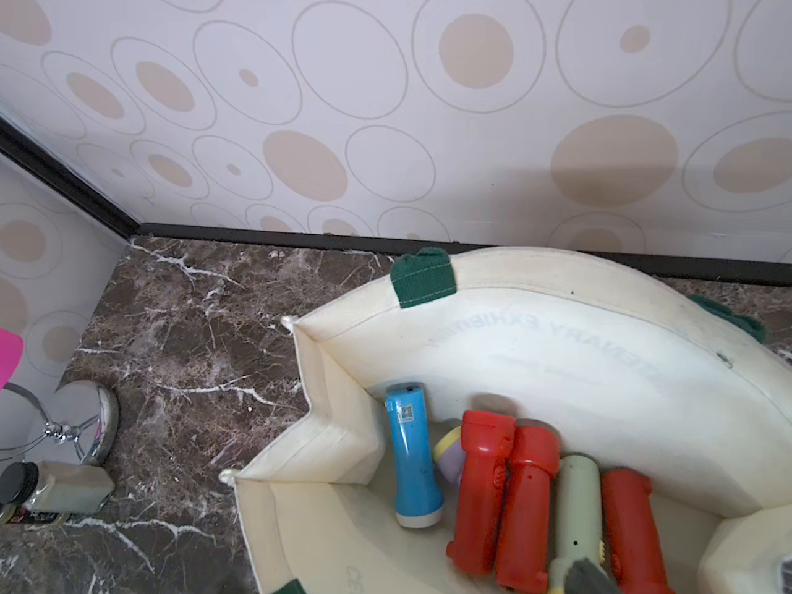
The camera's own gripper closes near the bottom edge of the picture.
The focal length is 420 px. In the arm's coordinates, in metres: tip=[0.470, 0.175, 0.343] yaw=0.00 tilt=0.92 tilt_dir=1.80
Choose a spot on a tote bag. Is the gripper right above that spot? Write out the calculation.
Tote bag: pixel (582, 367)
Where the gripper would land: (500, 561)
Gap right in the picture ≈ 0.070 m
Gap up in the picture ≈ 0.114 m
Picture right, in the arm's axes = (cos(yaw), sin(yaw)) = (cos(0.00), sin(0.00)) = (1.000, 0.000)
Picture up, in the arm's axes = (-sin(yaw), cos(yaw)) = (0.000, 1.000)
Move = gap right * picture right + gap up * picture up = 0.070 * (1.000, 0.000) + 0.114 * (0.000, 1.000) = (0.070, 0.114) m
New position = tip + move = (0.470, 0.175) + (0.070, 0.114) = (0.540, 0.289) m
Length of the move = sqrt(0.070^2 + 0.114^2) = 0.134 m
Lined up (within 0.02 m)? 0.134 >= 0.02, so no
